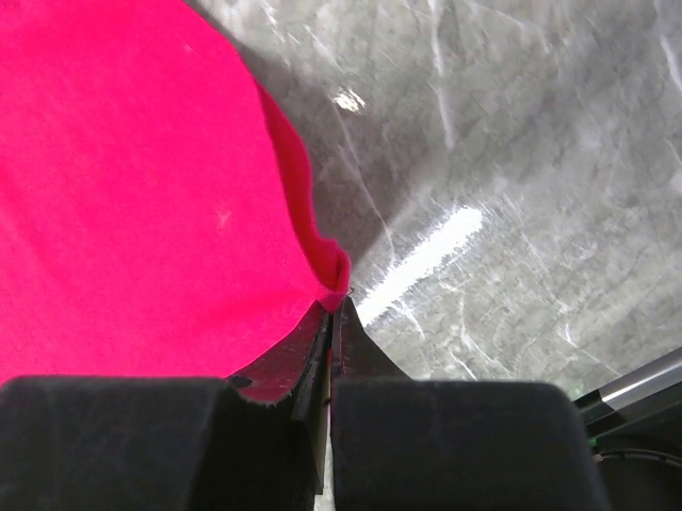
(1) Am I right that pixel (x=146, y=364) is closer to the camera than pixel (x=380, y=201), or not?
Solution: no
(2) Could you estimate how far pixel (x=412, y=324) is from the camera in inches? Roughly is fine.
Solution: ~9 inches
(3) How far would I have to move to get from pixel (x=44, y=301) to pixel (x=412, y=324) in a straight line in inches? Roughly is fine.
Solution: ~9 inches
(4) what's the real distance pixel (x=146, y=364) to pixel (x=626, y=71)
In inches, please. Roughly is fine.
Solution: ~12 inches
